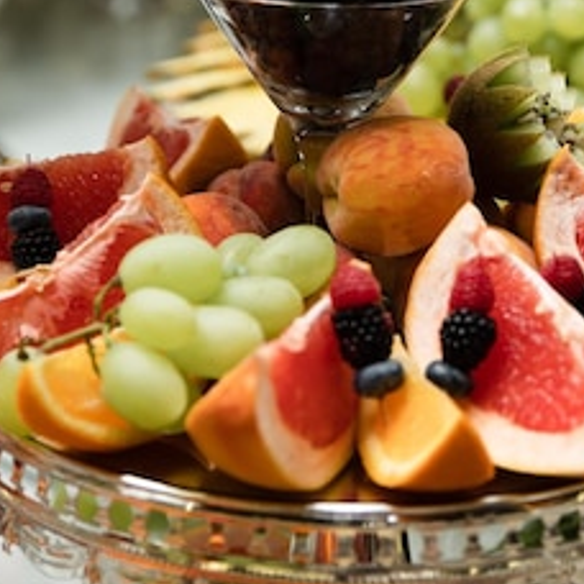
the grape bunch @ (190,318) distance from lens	101.4 centimeters.
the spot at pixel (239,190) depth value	115.0 centimeters.
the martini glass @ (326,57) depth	108.4 centimeters.
